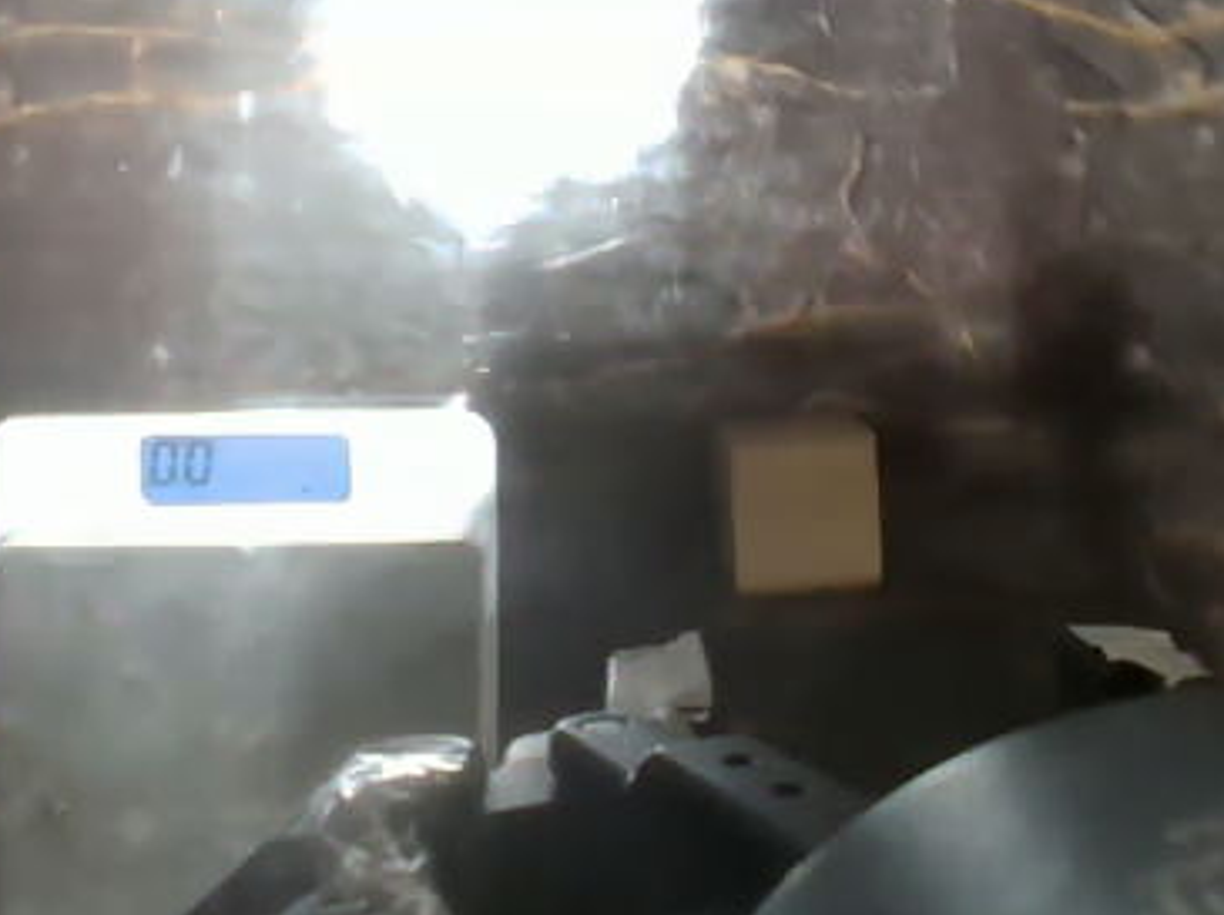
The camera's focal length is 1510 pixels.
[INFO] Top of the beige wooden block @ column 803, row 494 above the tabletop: 29mm
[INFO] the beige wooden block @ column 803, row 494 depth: 309mm
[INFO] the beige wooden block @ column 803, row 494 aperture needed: 30mm
